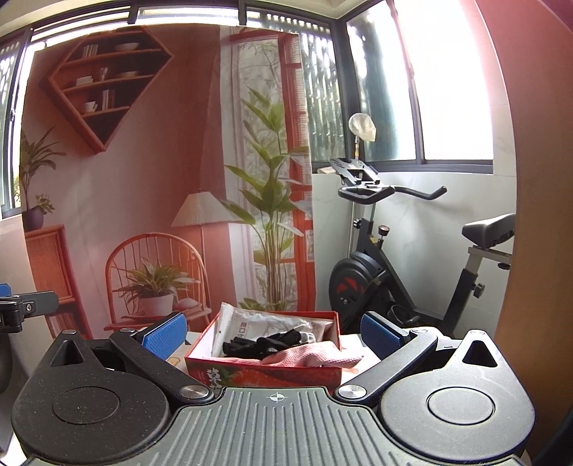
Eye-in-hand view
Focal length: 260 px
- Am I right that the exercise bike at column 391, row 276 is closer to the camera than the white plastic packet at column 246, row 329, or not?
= Nope
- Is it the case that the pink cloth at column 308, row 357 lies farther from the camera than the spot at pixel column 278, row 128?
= Nope
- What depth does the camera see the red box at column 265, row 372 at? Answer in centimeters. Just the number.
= 45.6
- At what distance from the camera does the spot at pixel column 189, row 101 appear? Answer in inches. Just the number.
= 34.6
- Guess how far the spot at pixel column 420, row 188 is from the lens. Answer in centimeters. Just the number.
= 119.5
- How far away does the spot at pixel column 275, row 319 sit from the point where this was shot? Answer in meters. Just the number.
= 0.654
